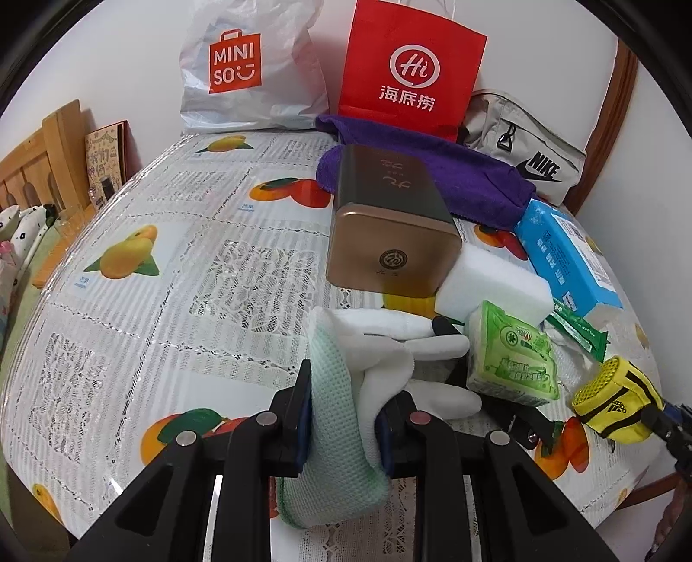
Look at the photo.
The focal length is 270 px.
the surface at [317, 371] camera distance: 9.4cm.
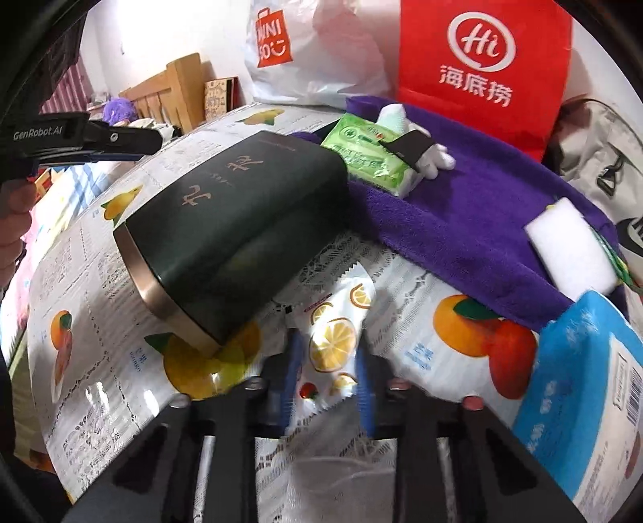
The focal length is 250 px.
the surface at [441, 135] camera distance: 24.2cm.
